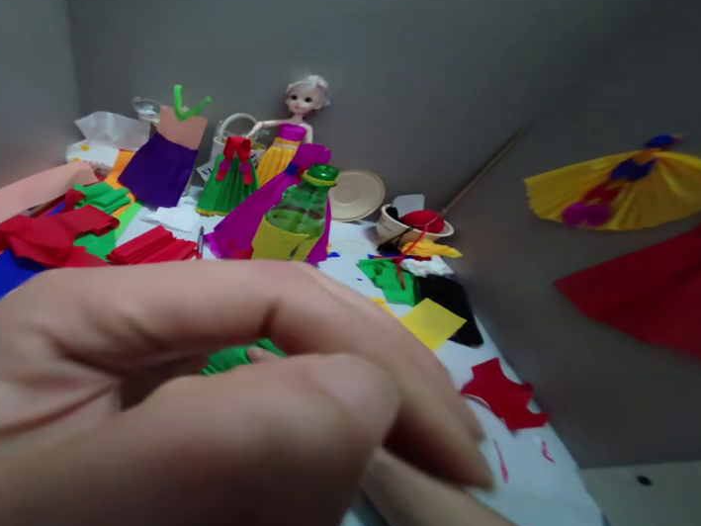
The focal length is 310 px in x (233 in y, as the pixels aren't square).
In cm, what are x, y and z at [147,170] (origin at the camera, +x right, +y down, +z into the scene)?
(-33.0, -21.8, 44.9)

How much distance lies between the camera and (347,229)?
0.726 m

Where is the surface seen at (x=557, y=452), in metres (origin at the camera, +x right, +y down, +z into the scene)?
(0.195, 0.260, 0.431)

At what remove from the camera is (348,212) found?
719 millimetres

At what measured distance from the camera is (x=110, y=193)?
0.429 meters

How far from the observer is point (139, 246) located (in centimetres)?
35.6

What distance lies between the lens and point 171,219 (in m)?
0.470

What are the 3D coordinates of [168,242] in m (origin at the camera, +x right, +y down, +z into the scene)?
(-0.260, -0.042, 0.405)

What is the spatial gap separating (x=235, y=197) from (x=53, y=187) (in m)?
0.306

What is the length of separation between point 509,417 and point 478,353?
0.101 m

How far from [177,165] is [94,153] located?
0.208 metres

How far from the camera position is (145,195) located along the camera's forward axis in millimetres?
468

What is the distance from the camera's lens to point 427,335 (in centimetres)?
50.3

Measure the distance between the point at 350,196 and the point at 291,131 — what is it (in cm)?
22.7

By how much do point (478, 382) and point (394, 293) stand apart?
17.6 centimetres

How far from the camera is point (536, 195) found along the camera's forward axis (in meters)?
0.574

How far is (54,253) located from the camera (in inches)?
10.52
